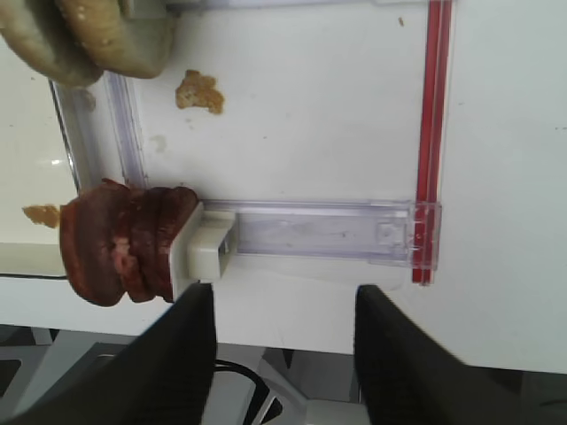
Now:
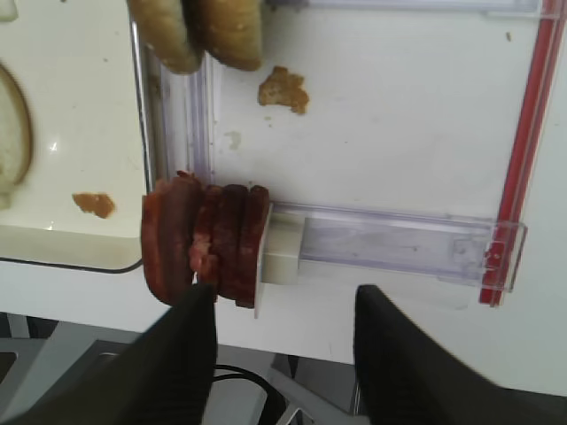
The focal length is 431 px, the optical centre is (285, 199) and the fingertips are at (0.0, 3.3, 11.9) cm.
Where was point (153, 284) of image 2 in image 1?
[77, 287]
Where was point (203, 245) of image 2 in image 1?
[122, 248]
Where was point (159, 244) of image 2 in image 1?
[77, 249]
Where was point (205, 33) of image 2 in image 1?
[83, 49]
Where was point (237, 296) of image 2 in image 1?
[163, 292]
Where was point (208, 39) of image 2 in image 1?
[88, 54]
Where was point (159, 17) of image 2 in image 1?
[21, 41]
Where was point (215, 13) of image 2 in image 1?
[81, 31]
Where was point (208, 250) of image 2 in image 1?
[128, 251]
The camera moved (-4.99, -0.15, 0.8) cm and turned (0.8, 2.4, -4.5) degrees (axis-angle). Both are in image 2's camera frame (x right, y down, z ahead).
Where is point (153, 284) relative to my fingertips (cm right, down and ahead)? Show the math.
Same point in image 1: (77, 287)
Lens distortion: small
With the camera's turn undone = (77, 287) rotated by (-0.8, -2.4, 4.5) degrees = (47, 278)
Disparity in x = 47 - 153 = -106 px
Pixels from centre = 47 - 285 = -238 px
Depth = (focal length · move right - pixels from centre · move ahead) / disparity = (431 · (-4.99) - (-238) · 0.8) / (-106) = (-2150.69 - (-190.4)) / (-106) = -1960.29 / (-106) = 18.5 cm
Right of the camera = (x - centre x) · depth / focal length = (153 - 285) · 18.5 / 431 = -5.7 cm
Down from the camera = (y - centre y) · depth / focal length = (284 - 199) · 18.5 / 431 = 3.6 cm
From the fingertips = (right, down, depth) - fingertips = (-5.7, 3.6, 18.5) - (0.0, 3.3, 11.9) = (-5.7, 0.3, 6.6) cm
Is that point where the fingertips would close? no
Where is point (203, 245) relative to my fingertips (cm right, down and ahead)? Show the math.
Same point in image 1: (122, 248)
Lens distortion: small
With the camera's turn undone = (122, 248) rotated by (-0.8, -2.4, 4.5) degrees = (97, 241)
Disparity in x = 97 - 203 = -106 px
Pixels from centre = 97 - 285 = -188 px
Depth = (focal length · move right - pixels from centre · move ahead) / disparity = (431 · (-4.99) - (-188) · 0.8) / (-106) = (-2150.69 - (-150.4)) / (-106) = -2000.29 / (-106) = 18.9 cm
Right of the camera = (x - centre x) · depth / focal length = (203 - 285) · 18.9 / 431 = -3.6 cm
Down from the camera = (y - centre y) · depth / focal length = (245 - 199) · 18.9 / 431 = 2.0 cm
From the fingertips = (right, down, depth) - fingertips = (-3.6, 2.0, 18.9) - (0.0, 3.3, 11.9) = (-3.6, -1.3, 7.0) cm
Is that point where the fingertips would close? no
